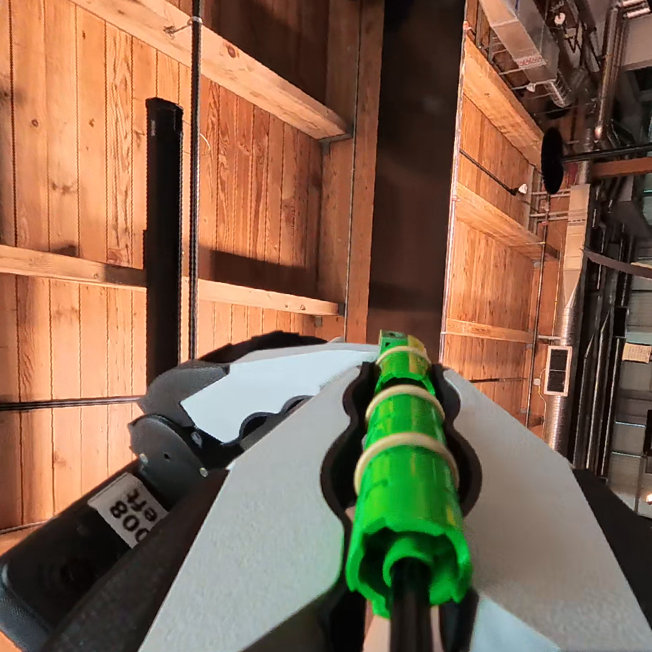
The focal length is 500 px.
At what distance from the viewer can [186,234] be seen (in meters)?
3.057

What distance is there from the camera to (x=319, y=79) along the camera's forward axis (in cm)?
398.2

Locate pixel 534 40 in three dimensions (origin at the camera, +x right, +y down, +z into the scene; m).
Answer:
(1.978, -2.543, 4.882)

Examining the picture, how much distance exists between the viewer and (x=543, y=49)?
5.143 meters

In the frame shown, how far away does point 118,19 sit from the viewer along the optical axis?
2.869 metres

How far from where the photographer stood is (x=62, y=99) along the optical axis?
2732 mm

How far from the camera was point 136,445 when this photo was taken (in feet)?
0.845

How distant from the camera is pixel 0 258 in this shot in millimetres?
2252

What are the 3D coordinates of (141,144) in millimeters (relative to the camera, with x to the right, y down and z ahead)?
(-899, -878, 3008)

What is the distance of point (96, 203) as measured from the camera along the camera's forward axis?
2818 mm

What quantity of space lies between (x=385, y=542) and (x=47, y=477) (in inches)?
115.29

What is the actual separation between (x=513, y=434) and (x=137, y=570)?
0.070 m

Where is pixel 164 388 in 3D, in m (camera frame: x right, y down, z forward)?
(-0.067, 0.030, 0.230)

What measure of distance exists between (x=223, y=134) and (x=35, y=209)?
3.934 ft

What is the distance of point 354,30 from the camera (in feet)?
12.767
